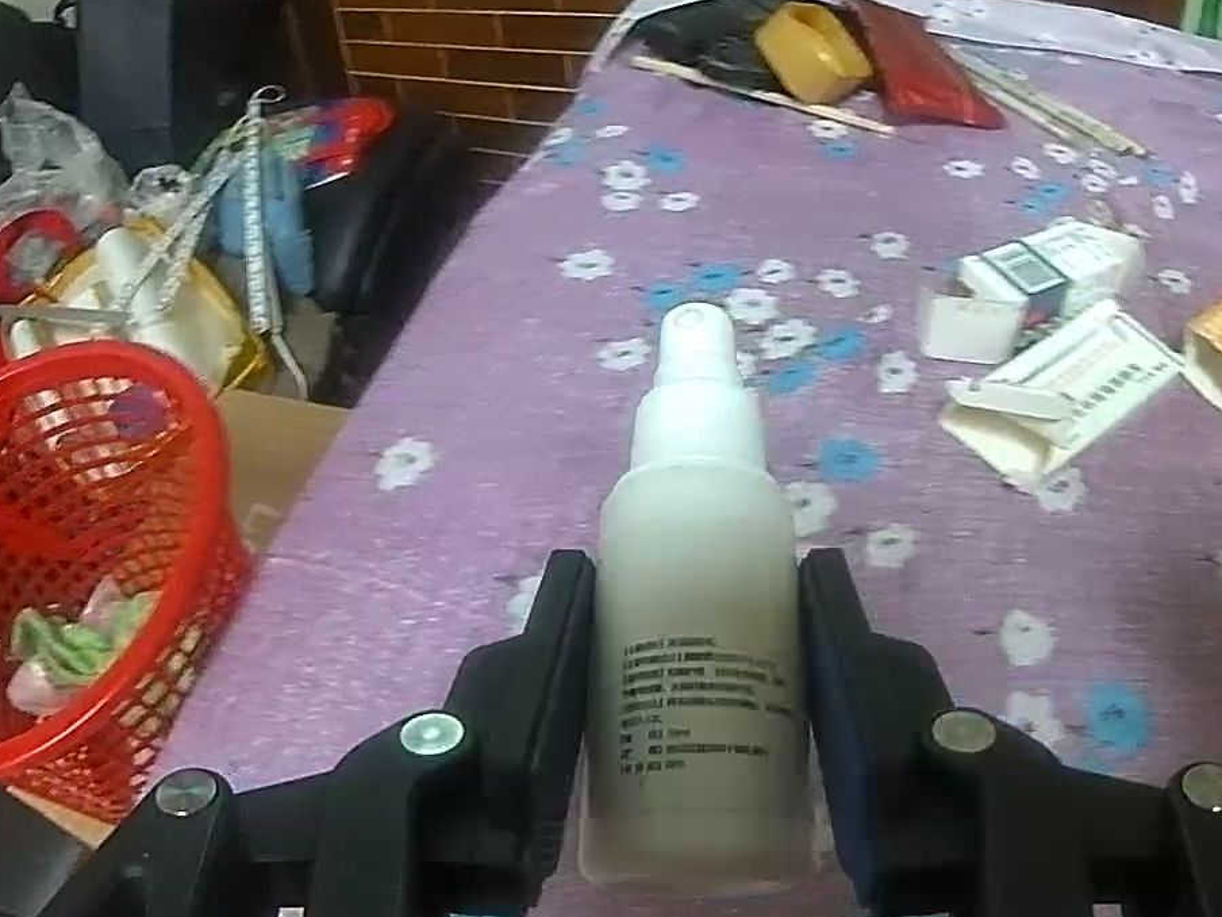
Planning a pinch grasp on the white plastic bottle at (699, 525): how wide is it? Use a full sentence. The span of the white plastic bottle at (699, 525) from edge to edge is 2.7 cm.
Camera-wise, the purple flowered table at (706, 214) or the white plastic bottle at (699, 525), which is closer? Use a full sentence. Of the purple flowered table at (706, 214) and the white plastic bottle at (699, 525), nearest the camera position is the white plastic bottle.
